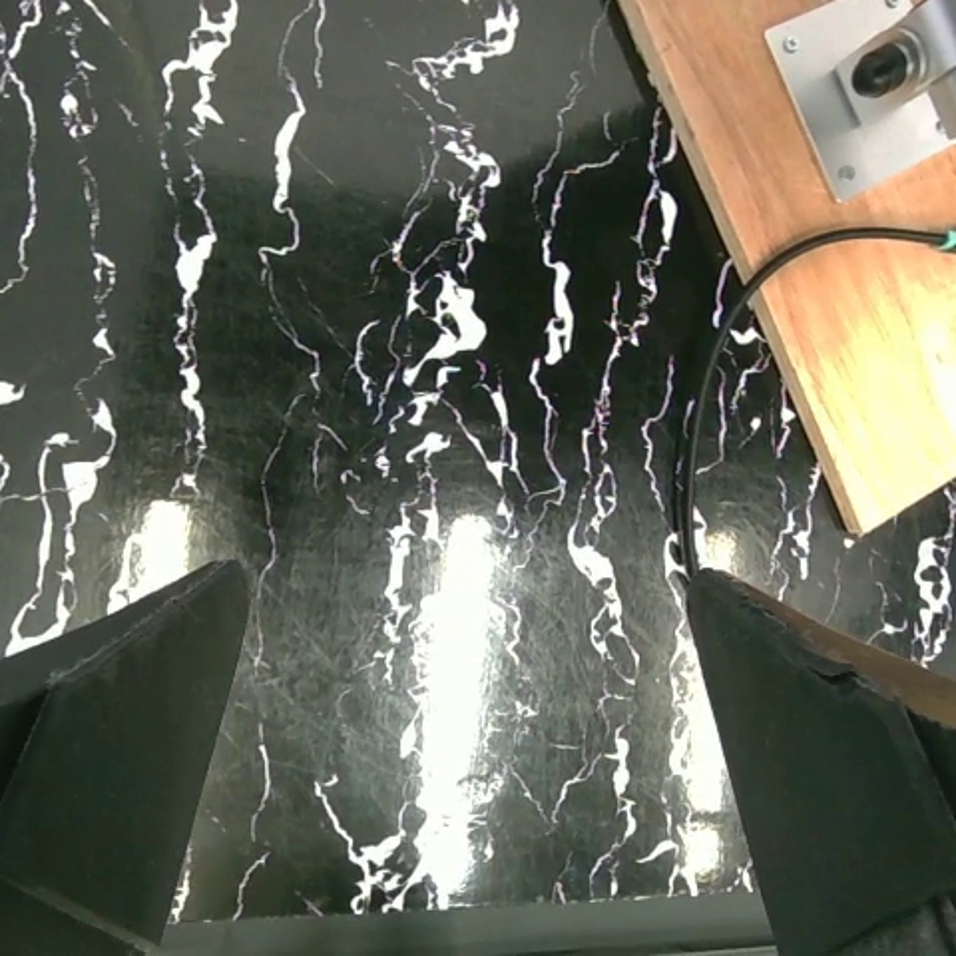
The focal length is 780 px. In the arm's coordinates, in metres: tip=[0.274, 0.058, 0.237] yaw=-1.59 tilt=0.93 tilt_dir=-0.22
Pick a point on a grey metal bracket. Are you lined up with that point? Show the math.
Grey metal bracket: pixel (893, 82)
Going straight down, the gripper lands at: (348, 543)
Offset right in the image ≈ 0.261 m
Offset up in the image ≈ 0.233 m
Image right, in the arm's axes = (cos(yaw), sin(yaw)) = (cos(-1.59), sin(-1.59)) = (-0.019, -1.000)
Image up, in the arm's axes = (-sin(yaw), cos(yaw)) = (1.000, -0.019)
Move = offset right × image right + offset up × image up = 0.261 × (-0.019, -1.000) + 0.233 × (1.000, -0.019) = (0.228, -0.265) m
Goal = tip + move = (0.274, 0.058) + (0.228, -0.265) = (0.502, -0.207) m
Length of the move = √(0.228² + (-0.265)²) = 0.350 m
Lined up (within 0.02 m)? 0.350 ≥ 0.02, so no
